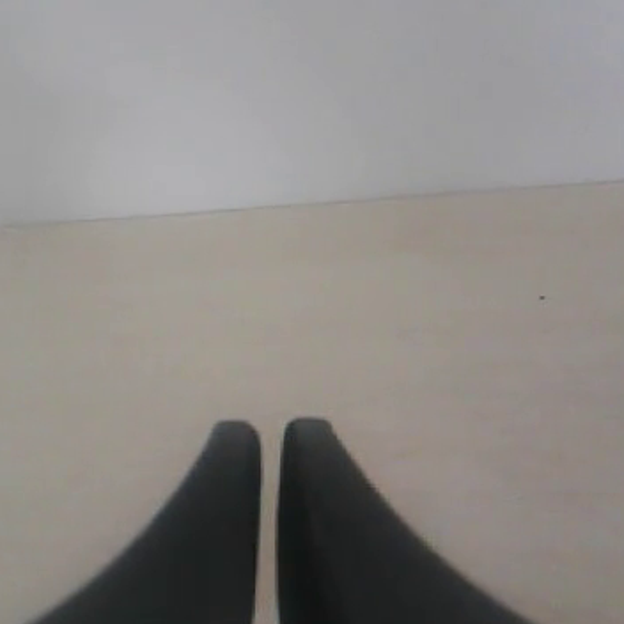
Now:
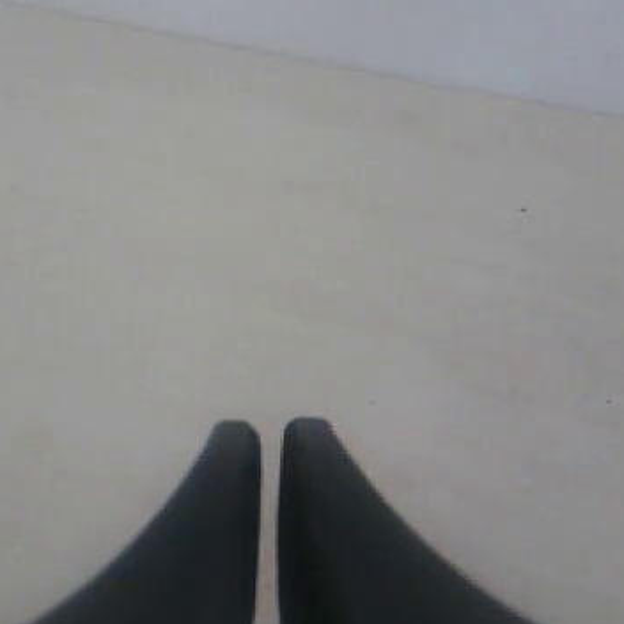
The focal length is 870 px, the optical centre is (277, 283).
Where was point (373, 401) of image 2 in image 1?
[439, 532]
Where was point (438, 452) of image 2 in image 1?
[516, 571]
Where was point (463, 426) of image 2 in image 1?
[535, 536]
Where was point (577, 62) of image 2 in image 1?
[559, 144]
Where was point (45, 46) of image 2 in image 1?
[67, 260]
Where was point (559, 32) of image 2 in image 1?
[533, 122]
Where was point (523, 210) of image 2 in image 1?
[545, 298]
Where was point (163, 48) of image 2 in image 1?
[174, 232]
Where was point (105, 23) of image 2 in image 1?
[117, 223]
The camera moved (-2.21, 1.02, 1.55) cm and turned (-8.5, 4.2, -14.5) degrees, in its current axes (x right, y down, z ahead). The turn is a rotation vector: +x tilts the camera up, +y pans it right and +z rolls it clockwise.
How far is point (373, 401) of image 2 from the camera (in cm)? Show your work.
Match in image 1: (439, 532)
Lens distortion: small
Without the rotation = (439, 532) rotated by (8.5, -4.2, 14.5) degrees = (322, 420)
Parallax in x = 322 − 373 = -51 px
Pixels from centre = 322 − 277 = 45 px
Depth = (focal length × move right − pixels from centre × move ahead) ÷ parallax = (870 × (-2.21) − 45 × 1.55) ÷ (-51) = (-1922.7 − 69.75) ÷ (-51) = -1992.45 ÷ (-51) = 39.1 cm
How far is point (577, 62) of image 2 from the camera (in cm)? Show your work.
Match in image 1: (559, 144)
Lens distortion: small
Without the rotation = (559, 144) rotated by (8.5, -4.2, 14.5) degrees = (540, 82)
Parallax in x = 540 − 577 = -37 px
Pixels from centre = 540 − 277 = 263 px
Depth = (focal length × move right − pixels from centre × move ahead) ÷ parallax = (870 × (-2.21) − 263 × 1.55) ÷ (-37) = (-1922.7 − 407.65) ÷ (-37) = -2330.35 ÷ (-37) = 63.0 cm
